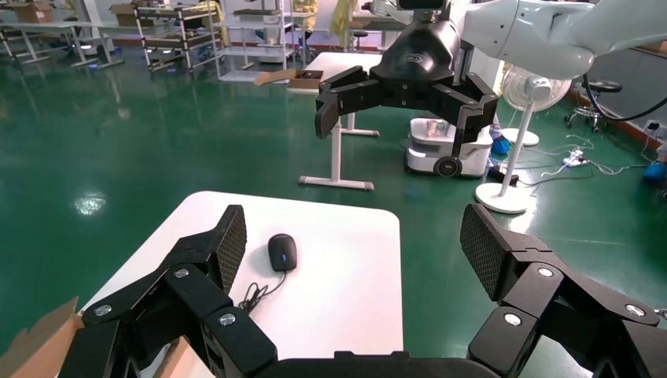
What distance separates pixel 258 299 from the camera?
1.901 feet
